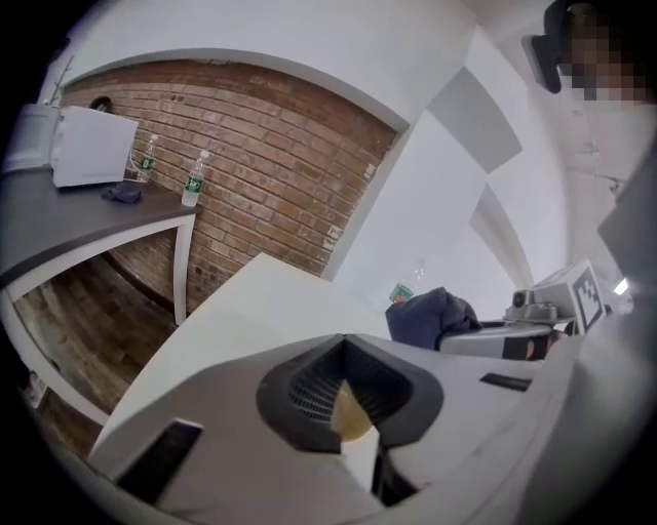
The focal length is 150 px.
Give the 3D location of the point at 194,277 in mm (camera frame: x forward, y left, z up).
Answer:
(630, 720, -92)

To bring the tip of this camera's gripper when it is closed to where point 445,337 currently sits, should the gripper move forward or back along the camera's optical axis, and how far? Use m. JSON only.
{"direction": "back", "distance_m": 0.018}

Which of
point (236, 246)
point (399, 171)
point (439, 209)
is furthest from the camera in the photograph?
point (236, 246)

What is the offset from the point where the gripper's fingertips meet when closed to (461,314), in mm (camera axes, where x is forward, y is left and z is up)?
(-19, -84, 13)

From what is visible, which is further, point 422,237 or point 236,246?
point 236,246

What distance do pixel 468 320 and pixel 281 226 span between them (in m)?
0.643

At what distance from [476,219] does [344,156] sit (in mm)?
825

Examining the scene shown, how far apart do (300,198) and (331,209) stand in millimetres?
133

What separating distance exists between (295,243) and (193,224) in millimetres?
474

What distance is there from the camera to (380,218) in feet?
1.548

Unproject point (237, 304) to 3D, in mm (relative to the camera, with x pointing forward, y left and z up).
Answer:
(242, 173, -79)

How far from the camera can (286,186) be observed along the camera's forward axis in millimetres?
566

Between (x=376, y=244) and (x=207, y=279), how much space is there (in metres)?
0.799

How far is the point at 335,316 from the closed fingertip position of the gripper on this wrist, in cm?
26.9

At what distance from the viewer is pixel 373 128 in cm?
51.6

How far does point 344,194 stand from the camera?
0.607 metres

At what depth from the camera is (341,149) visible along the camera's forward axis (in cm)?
54.0

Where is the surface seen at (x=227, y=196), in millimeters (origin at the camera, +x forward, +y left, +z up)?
(540, 447, 263)

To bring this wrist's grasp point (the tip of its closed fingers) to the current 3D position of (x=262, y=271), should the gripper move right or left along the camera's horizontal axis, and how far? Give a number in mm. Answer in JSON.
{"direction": "left", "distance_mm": 195}

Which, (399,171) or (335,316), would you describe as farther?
(399,171)

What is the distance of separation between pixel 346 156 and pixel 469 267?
97.9 cm

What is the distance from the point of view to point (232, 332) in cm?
19.1

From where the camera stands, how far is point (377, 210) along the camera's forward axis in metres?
0.464

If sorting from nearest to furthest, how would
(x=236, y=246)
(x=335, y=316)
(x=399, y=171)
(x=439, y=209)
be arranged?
(x=335, y=316) < (x=399, y=171) < (x=439, y=209) < (x=236, y=246)

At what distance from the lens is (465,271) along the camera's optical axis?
2.685 ft

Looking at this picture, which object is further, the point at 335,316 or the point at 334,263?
the point at 334,263

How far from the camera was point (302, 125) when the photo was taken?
48.7cm
